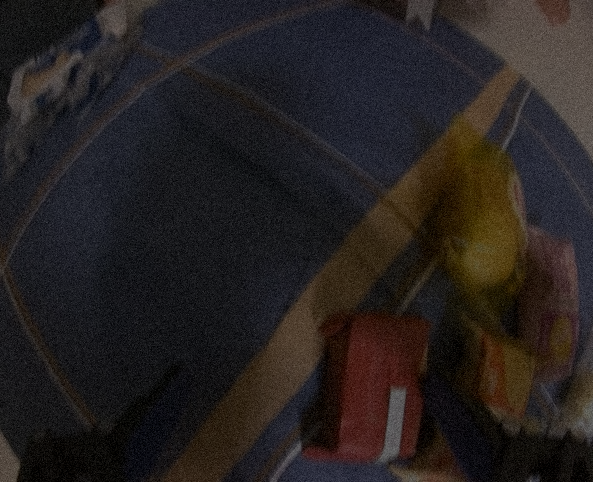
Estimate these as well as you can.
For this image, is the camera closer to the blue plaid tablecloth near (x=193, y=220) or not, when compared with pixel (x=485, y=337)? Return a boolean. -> False
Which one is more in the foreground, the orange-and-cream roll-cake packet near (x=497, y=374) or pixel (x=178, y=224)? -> The orange-and-cream roll-cake packet near (x=497, y=374)
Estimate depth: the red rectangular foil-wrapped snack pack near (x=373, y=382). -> 98 mm
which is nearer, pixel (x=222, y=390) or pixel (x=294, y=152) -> Pixel (x=222, y=390)
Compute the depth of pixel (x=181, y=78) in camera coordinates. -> 174 mm
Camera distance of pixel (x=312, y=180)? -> 149 mm
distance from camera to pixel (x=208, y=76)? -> 175 mm
